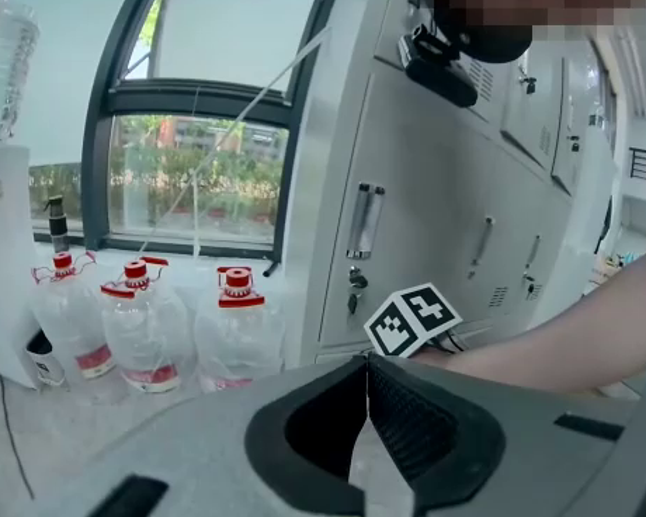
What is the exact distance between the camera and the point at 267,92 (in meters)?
0.747

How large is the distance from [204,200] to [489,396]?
1.067 metres

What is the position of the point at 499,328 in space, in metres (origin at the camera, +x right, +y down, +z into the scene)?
(0.558, 0.234, 0.527)

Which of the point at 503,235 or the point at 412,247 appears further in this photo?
the point at 503,235

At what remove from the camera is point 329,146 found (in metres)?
0.253

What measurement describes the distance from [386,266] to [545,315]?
0.842m

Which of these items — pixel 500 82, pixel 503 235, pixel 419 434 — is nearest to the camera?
pixel 419 434

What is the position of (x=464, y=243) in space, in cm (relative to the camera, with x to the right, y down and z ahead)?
(27.5, -2.8, 35.8)

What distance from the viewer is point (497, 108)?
267 mm

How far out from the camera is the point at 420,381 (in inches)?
2.90

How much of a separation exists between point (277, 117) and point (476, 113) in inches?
30.28

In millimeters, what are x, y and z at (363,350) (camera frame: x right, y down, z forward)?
(74, 181, 391)

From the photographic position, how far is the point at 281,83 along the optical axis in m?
0.744

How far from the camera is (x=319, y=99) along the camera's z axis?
39.2 cm

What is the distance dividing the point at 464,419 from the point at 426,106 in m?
0.358

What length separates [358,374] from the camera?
9.5cm

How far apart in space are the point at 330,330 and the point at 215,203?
0.828 metres

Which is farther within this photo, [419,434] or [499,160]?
[499,160]

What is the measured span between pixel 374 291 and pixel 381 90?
0.301 metres

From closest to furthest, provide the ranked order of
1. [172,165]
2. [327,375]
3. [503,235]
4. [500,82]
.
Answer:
1. [327,375]
2. [500,82]
3. [503,235]
4. [172,165]

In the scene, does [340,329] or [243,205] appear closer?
[340,329]

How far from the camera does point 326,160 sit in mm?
260

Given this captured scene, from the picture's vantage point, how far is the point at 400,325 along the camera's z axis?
0.695ft
